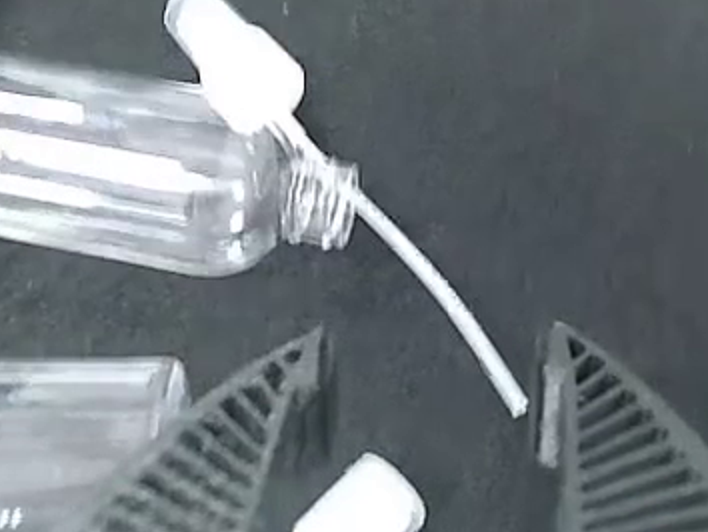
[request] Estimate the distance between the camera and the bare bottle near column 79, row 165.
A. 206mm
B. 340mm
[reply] A
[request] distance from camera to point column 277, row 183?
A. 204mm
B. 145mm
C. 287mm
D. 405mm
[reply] A
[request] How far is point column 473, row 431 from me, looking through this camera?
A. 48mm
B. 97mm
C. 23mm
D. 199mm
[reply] D
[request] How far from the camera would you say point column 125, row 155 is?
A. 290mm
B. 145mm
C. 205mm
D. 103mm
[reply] C
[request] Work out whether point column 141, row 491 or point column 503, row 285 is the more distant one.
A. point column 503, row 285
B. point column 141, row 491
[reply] A
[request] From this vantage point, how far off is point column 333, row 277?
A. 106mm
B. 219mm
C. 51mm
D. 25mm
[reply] B
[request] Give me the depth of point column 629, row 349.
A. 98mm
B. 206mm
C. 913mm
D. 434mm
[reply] B
